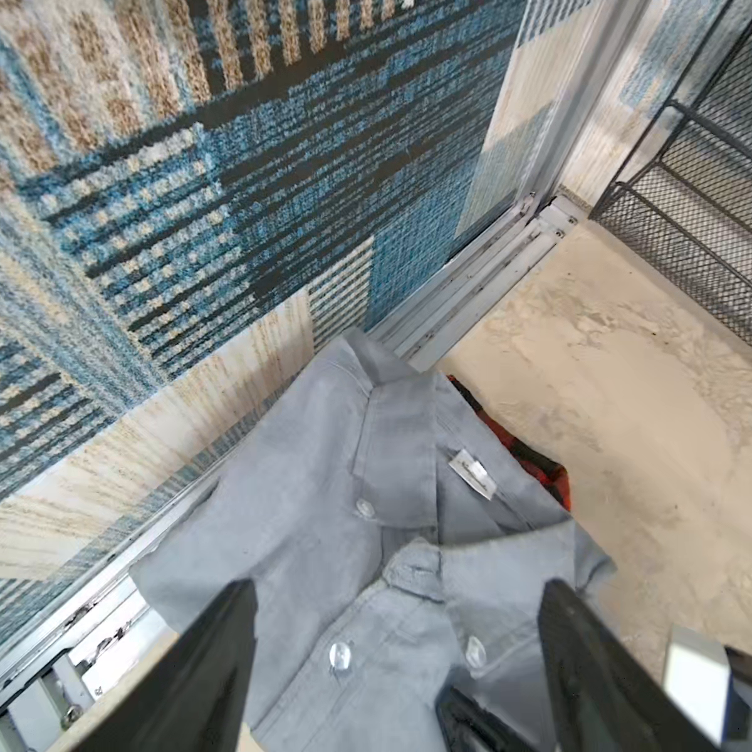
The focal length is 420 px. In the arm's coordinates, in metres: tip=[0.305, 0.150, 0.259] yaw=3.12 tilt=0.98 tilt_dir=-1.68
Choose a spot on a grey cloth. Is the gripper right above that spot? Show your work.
Grey cloth: at (392, 565)
Where the gripper would land: (358, 611)
Error right in the picture ≈ 0.018 m
Error up in the picture ≈ 0.019 m
Picture right, in the arm's axes = (cos(yaw), sin(yaw)) = (cos(3.12), sin(3.12)) = (-1.000, 0.022)
Picture up, in the arm's axes = (-sin(yaw), cos(yaw)) = (-0.022, -1.000)
Move = error right · picture right + error up · picture up = 0.018 · (-1.000, 0.022) + 0.019 · (-0.022, -1.000) = (-0.018, -0.019) m
Goal = tip + move = (0.305, 0.150) + (-0.018, -0.019) = (0.287, 0.131) m
Length of the move = √((-0.018)² + (-0.019)²) = 0.026 m
Lined up (within 0.02 m)? 0.026 ≥ 0.02, so no
